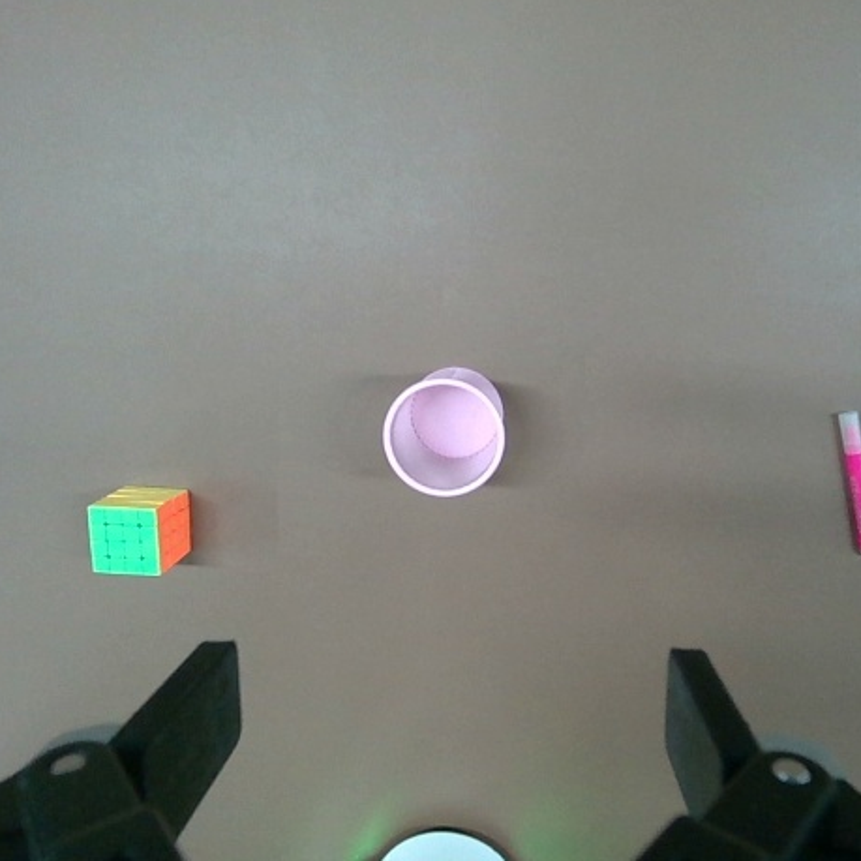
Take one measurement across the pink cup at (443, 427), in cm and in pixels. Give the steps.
True size ≈ 9.6 cm
Edges: (443, 370), (443, 496)
Apparent size = 496 - 370 = 126 px
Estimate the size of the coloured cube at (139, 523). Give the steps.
True size ≈ 7.9 cm
Edges: (139, 486), (139, 574)
Apparent size = 574 - 486 = 88 px
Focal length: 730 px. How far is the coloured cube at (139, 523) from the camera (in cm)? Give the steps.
Depth = focal length × true size / apparent size = 730 × 7.9 / 88 = 65.5 cm
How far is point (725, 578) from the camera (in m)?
0.650
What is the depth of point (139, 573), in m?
0.610
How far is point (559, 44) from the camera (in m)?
0.573
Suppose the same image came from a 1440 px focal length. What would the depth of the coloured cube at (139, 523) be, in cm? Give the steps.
Depth = focal length × true size / apparent size = 1440 × 7.9 / 88 = 129.3 cm
